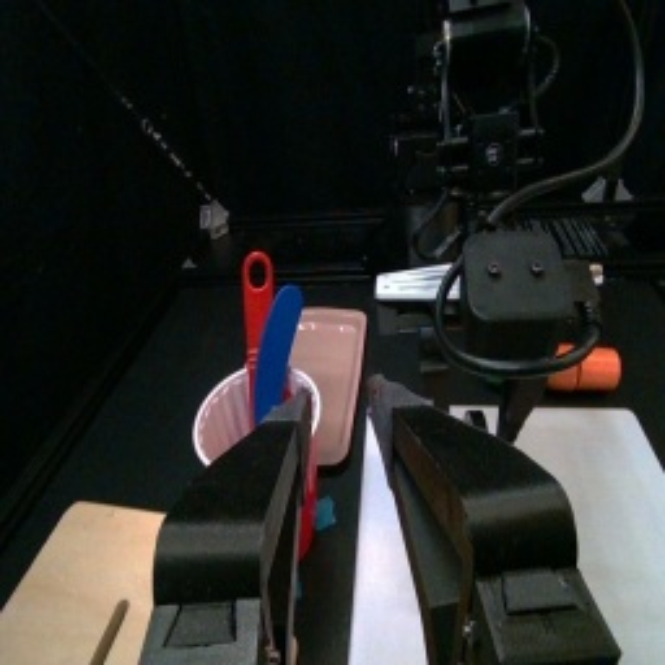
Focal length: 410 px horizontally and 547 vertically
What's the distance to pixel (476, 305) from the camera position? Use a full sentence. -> The range from the camera to pixel (476, 305) is 7.7 inches.
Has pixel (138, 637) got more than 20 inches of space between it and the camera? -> no
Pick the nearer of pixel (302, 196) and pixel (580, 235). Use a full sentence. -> Depth-wise, of pixel (302, 196) and pixel (580, 235), the nearer is pixel (580, 235).
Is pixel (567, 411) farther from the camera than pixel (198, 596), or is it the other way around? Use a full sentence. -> Of pixel (567, 411) and pixel (198, 596), the more distant from the viewpoint is pixel (567, 411).
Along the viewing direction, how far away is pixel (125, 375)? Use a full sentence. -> The camera is separated from pixel (125, 375) by 21.6 inches.
